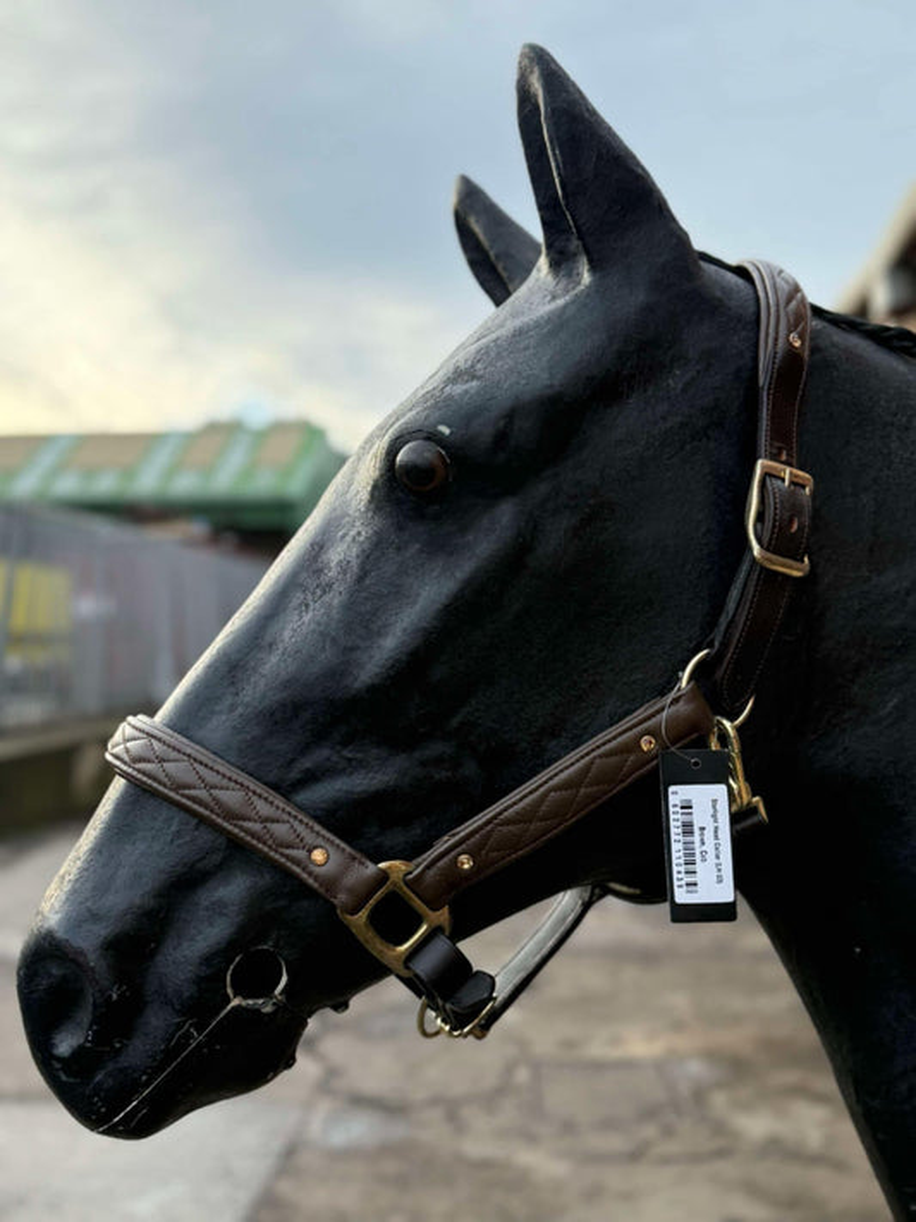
In reality, the brass buckle at [755, 509] is 1.5 inches wide.
Edge to edge, the gold buckle at [413, 901] spans 2.4 inches.
The physical width of the brown leather halter at [554, 784] comes out to 13.7 inches.
